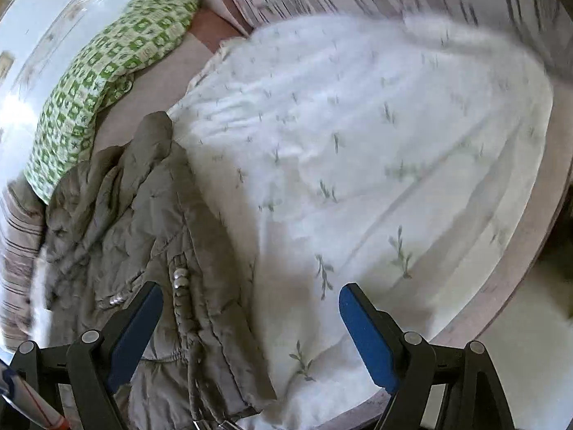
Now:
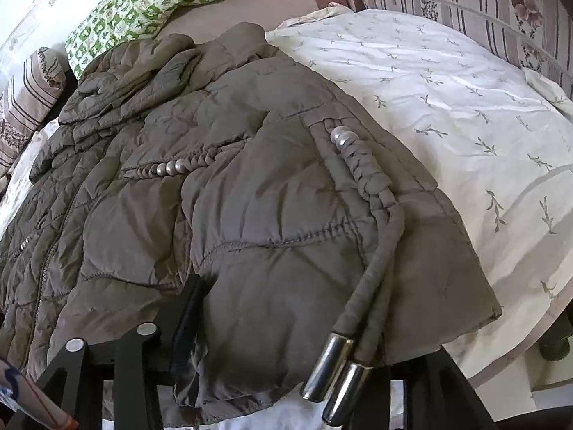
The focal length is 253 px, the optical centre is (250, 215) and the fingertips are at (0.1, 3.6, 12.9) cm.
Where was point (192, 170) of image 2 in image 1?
[127, 300]
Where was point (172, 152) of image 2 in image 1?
[115, 284]
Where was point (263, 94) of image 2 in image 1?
[151, 223]
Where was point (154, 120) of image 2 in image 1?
[106, 248]
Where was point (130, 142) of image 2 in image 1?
[96, 273]
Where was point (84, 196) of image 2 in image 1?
[82, 326]
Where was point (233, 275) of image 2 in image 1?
[141, 376]
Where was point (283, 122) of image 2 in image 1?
[158, 257]
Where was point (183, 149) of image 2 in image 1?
[119, 282]
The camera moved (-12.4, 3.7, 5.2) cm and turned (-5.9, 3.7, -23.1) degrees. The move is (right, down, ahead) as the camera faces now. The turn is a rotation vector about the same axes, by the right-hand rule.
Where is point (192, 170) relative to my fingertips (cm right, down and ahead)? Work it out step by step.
Same point in image 1: (127, 300)
Lens distortion: too large to triangulate
Depth by eye ≈ 17.6 cm
Right of the camera ≈ -4.2 cm
Down from the camera ≈ -3.2 cm
From the fingertips = (right, down, depth) − fingertips = (-4.2, -3.2, 17.6) − (0.1, 3.6, 12.9) = (-4.3, -6.8, 4.7) cm
Would the fingertips close on that exact spot? no
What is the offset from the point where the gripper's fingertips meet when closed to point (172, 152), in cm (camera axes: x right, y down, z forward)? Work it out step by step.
Same point in image 1: (115, 284)
Lens distortion: too large to triangulate
Depth by eye ≈ 19.4 cm
Right of the camera ≈ -6.4 cm
Down from the camera ≈ -5.1 cm
From the fingertips = (right, down, depth) − fingertips = (-6.4, -5.1, 19.4) − (0.1, 3.6, 12.9) = (-6.5, -8.7, 6.5) cm
Would the fingertips close on that exact spot? no
